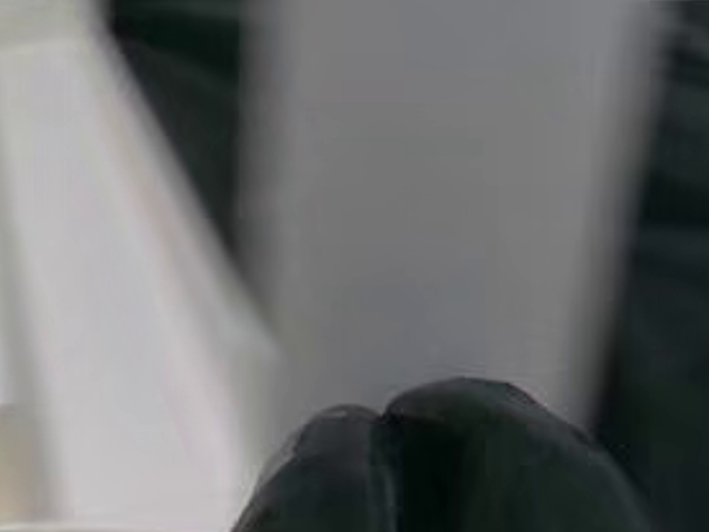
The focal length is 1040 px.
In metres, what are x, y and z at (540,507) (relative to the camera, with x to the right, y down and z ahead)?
(0.013, 0.017, 0.071)

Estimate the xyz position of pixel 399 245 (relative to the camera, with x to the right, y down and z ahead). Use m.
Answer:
(0.004, -0.002, 0.096)

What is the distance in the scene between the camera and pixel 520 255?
0.326 feet

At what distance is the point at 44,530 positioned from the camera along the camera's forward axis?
5.29 inches

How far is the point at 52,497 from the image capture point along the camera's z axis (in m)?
0.16

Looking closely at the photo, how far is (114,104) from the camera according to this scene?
0.33 metres

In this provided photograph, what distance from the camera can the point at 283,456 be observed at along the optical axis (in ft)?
0.28

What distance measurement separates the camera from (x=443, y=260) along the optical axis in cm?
9.6

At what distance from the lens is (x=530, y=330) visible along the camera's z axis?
10.7cm

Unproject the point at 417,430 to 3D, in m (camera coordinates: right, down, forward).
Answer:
(0.005, 0.014, 0.088)

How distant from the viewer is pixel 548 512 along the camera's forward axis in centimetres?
7.0

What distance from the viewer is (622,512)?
0.232 ft
